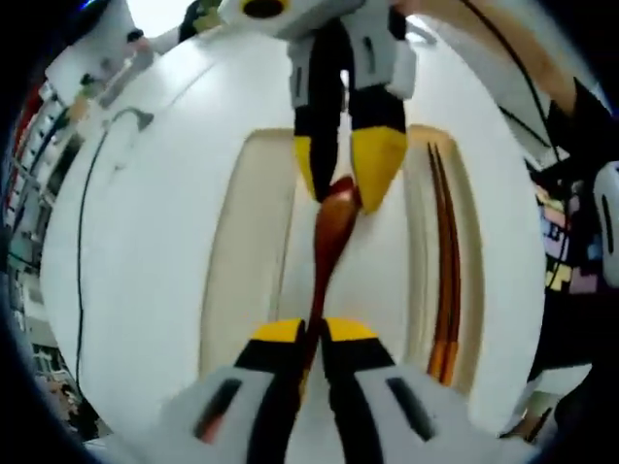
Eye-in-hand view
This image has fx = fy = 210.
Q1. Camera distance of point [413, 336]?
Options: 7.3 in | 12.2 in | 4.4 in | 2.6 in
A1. 4.4 in

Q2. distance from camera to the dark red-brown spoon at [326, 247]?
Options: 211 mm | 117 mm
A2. 117 mm

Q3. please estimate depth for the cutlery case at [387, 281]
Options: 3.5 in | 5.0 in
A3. 5.0 in

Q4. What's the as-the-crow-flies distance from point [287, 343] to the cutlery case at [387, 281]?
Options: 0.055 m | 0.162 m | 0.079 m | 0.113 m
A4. 0.079 m

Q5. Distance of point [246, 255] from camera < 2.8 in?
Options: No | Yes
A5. No

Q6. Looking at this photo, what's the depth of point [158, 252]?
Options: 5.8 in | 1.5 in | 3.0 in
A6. 5.8 in

